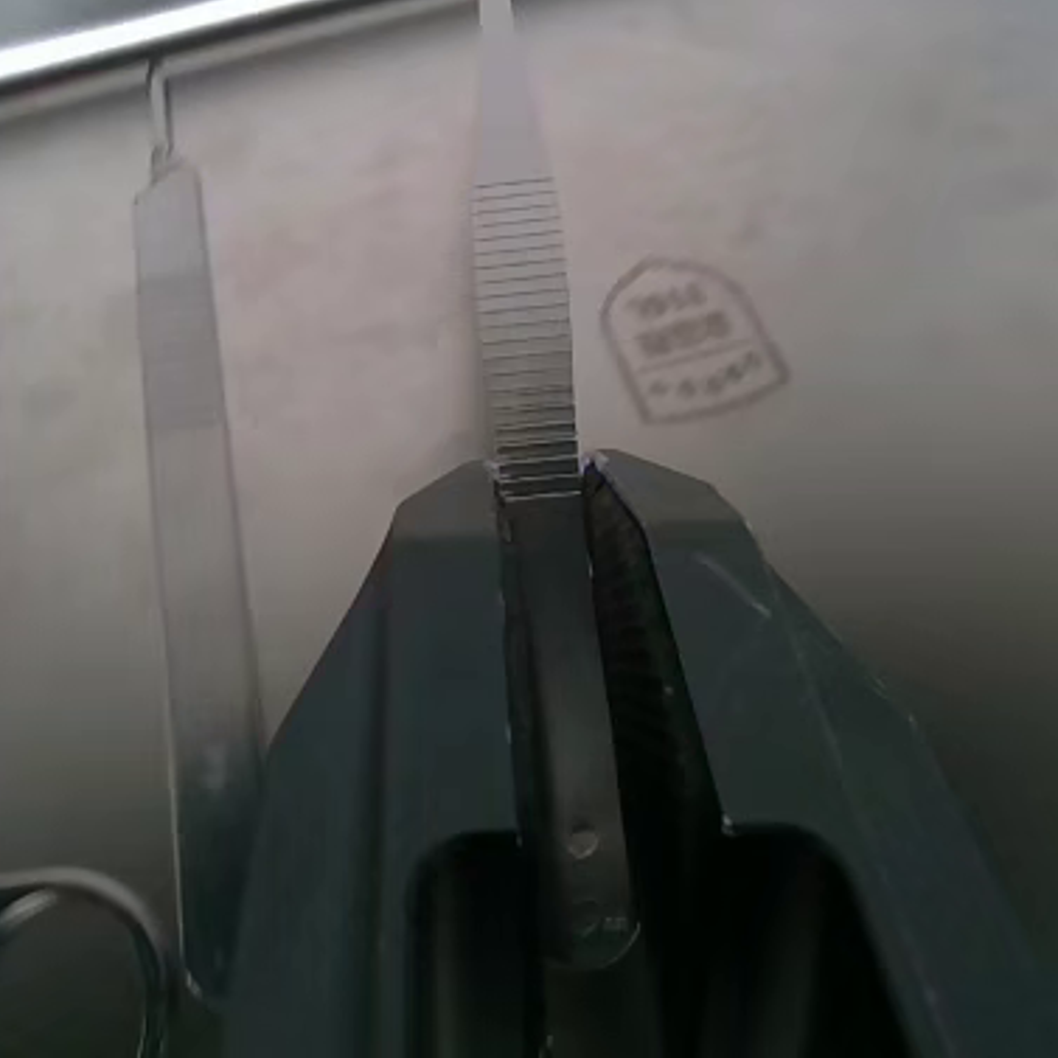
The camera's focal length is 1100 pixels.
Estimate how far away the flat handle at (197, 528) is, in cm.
12.6
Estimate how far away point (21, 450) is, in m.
0.13
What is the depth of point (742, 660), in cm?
6.6
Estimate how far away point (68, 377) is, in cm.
13.9
